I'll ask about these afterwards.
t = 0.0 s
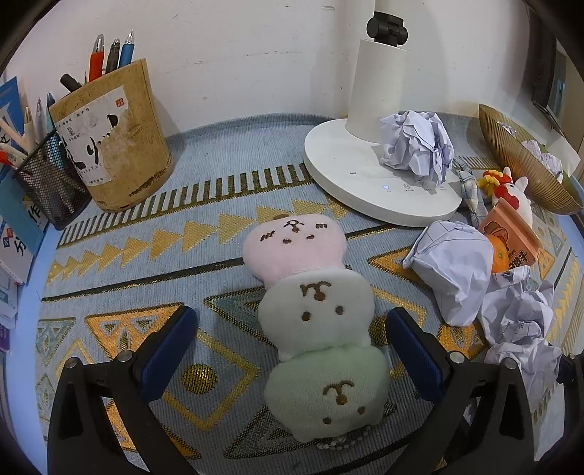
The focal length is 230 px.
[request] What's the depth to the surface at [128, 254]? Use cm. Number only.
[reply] 12.8
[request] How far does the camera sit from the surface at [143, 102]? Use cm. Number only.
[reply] 11.5
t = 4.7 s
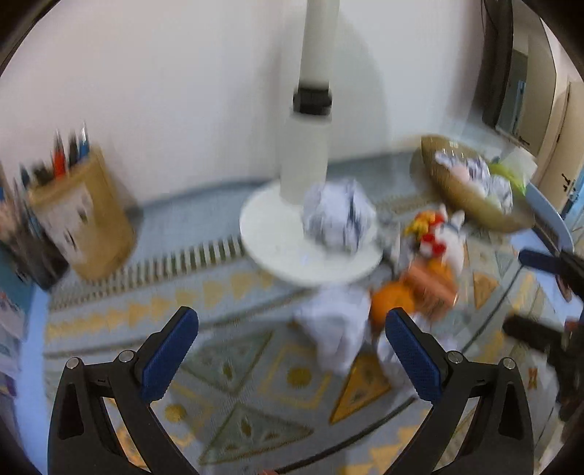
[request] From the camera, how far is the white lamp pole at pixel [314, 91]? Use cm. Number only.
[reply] 13.4
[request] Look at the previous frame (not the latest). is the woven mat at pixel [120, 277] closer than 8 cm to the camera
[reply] No
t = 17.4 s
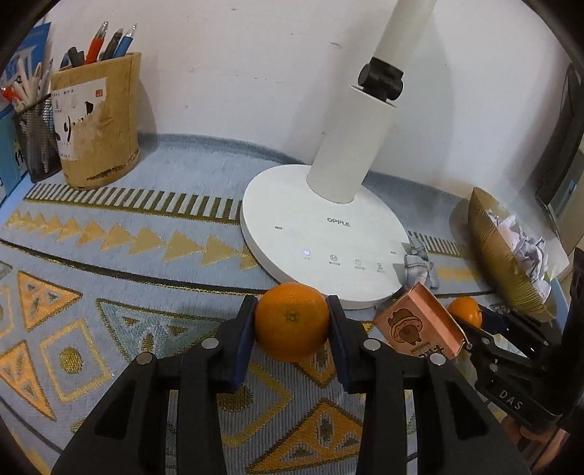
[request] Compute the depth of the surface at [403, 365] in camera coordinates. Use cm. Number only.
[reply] 6.9
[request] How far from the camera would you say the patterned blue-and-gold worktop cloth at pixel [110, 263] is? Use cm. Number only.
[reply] 15.4
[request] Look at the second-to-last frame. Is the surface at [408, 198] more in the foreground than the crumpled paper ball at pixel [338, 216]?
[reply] No
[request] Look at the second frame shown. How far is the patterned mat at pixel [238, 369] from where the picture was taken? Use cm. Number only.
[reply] 12.2
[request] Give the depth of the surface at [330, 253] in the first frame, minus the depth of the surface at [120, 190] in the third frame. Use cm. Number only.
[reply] -11.3
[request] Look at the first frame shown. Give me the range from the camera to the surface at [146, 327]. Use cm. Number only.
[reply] 10.0
